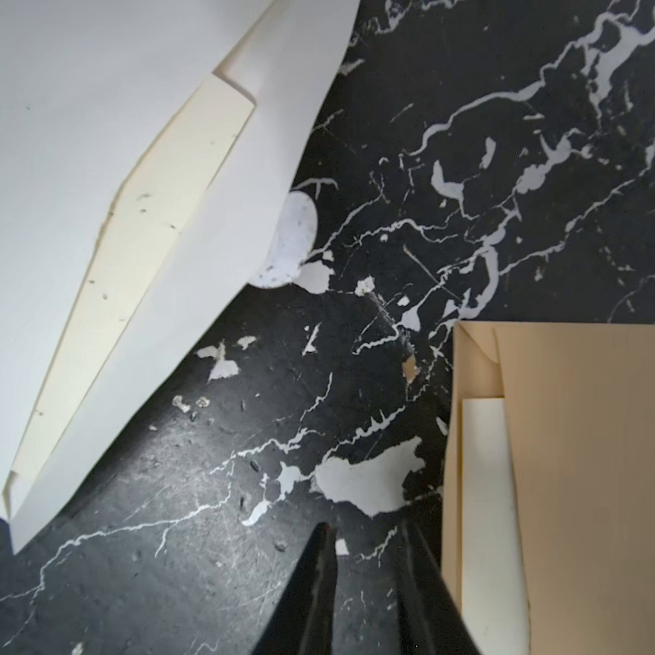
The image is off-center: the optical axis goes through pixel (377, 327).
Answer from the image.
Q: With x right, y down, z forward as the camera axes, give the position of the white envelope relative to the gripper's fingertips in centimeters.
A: (-11.6, -8.1, 2.0)
